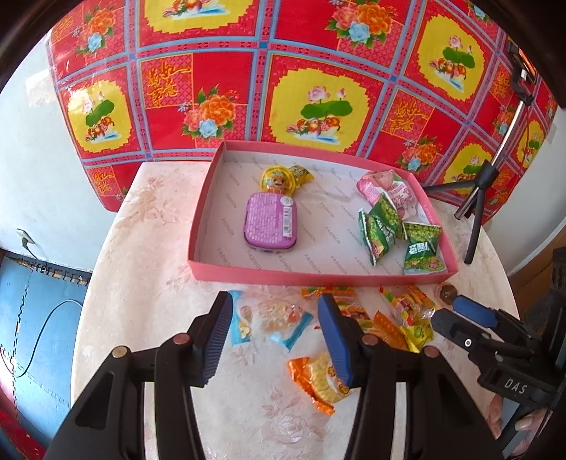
Q: Please state how far the shallow pink box at (329, 254) has to travel left/right, up/down and forward/back, in directions relative to the camera, to get to the purple tin at (270, 225). I need it in millimetres.
A: Left by 57 mm, then up by 27 mm, then back by 14 mm
Q: Estimate the width of the purple tin at (270, 225): is it below 21 mm? (yes/no)
A: No
